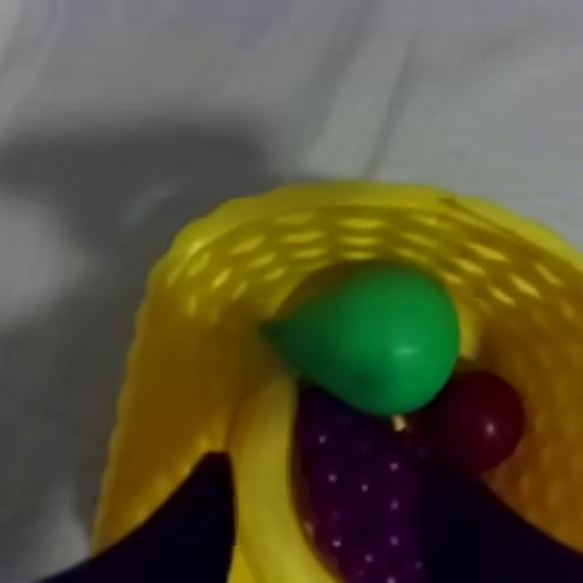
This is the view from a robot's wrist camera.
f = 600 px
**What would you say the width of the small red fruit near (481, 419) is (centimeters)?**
roughly 4.7 centimeters

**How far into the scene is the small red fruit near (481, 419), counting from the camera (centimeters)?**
roughly 27.3 centimeters

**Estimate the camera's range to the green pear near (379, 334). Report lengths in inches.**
roughly 10.4 inches

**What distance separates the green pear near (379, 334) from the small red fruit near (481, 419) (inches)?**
roughly 2.6 inches

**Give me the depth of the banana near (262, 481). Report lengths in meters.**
roughly 0.286 meters

